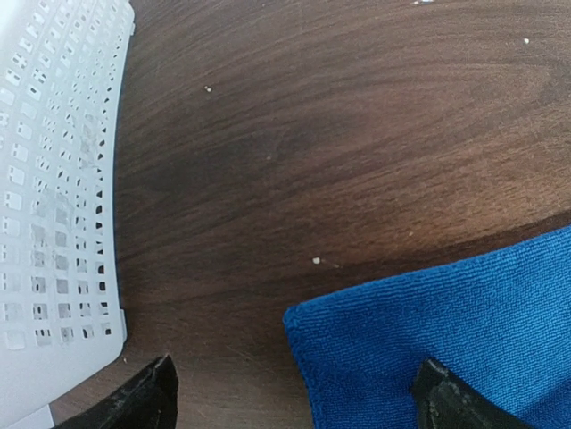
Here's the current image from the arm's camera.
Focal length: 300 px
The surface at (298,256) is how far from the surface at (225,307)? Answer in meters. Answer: 0.041
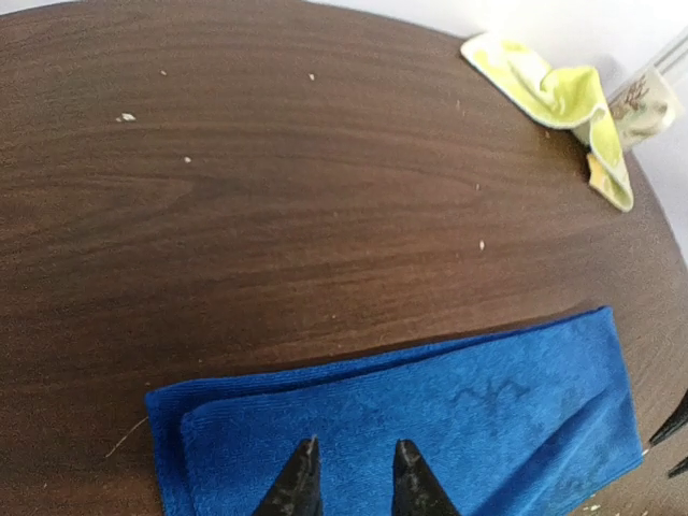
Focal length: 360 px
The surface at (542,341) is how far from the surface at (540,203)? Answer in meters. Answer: 0.141
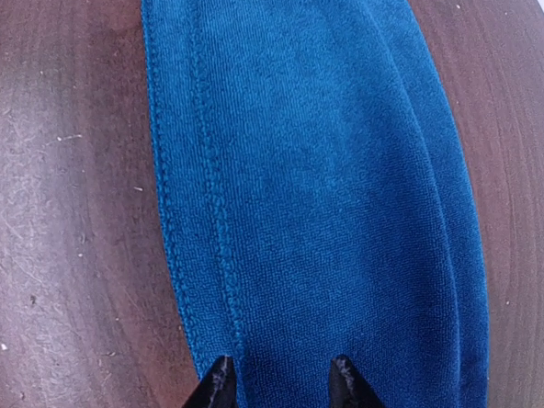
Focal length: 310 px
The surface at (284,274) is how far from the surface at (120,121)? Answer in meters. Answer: 0.087
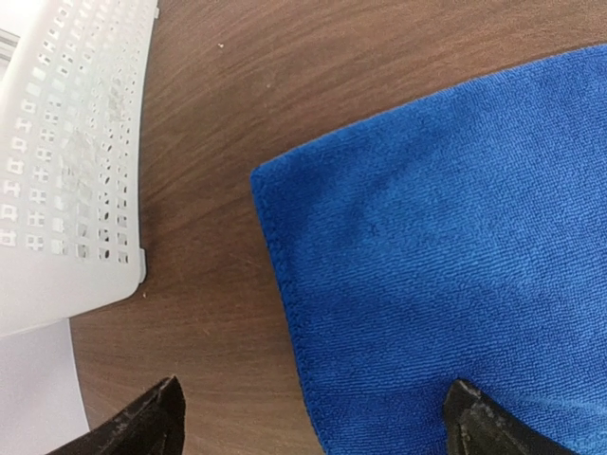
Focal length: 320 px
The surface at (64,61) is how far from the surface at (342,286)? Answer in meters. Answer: 0.186
